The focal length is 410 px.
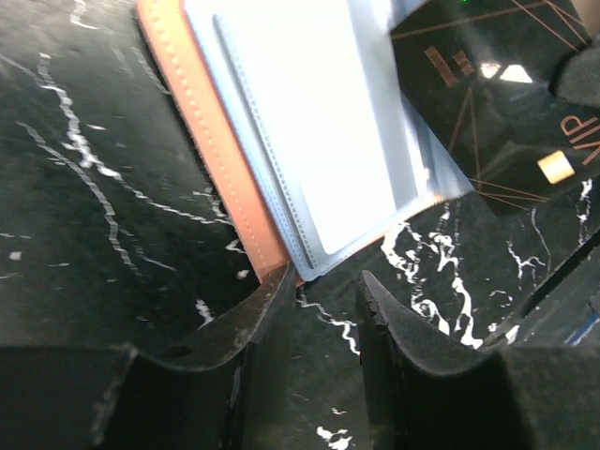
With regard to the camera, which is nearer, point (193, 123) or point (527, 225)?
point (193, 123)

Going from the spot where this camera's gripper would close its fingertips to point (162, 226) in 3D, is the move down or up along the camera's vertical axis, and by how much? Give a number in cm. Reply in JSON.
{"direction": "up", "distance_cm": 1.9}

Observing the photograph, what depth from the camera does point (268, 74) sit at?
0.124m

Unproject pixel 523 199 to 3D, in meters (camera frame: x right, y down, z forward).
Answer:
(0.084, -0.010, 0.146)

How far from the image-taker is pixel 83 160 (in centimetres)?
11.5

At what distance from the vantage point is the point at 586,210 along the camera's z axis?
0.779ft

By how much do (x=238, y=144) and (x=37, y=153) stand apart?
0.053m

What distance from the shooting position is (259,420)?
0.082 meters

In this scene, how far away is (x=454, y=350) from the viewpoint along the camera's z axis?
0.074 metres

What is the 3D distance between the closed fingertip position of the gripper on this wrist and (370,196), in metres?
0.035

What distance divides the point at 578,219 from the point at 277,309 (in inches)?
8.74

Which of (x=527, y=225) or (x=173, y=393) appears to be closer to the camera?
(x=173, y=393)

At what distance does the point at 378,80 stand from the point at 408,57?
12 millimetres

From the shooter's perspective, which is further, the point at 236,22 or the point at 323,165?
the point at 323,165

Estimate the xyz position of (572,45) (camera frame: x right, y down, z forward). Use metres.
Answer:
(0.083, -0.055, 0.117)

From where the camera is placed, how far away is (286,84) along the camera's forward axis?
0.127m

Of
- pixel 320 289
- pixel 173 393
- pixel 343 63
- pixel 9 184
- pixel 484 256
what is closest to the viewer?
pixel 173 393

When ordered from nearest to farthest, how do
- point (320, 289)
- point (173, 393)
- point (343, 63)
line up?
1. point (173, 393)
2. point (343, 63)
3. point (320, 289)

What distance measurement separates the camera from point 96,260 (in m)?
0.125

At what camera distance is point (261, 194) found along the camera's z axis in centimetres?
13.6

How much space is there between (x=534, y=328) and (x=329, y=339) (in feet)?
0.536

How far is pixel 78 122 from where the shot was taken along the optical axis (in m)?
0.112

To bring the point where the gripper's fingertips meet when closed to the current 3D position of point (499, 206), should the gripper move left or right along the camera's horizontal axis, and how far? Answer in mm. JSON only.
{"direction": "right", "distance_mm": 68}

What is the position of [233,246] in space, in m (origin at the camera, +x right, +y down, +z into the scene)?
(-0.023, 0.007, 0.143)

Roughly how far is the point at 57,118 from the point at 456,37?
11.8cm

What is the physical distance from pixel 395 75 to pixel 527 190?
64 millimetres

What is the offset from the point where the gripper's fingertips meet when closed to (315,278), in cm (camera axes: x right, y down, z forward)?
(-0.2, 0.1, 0.6)
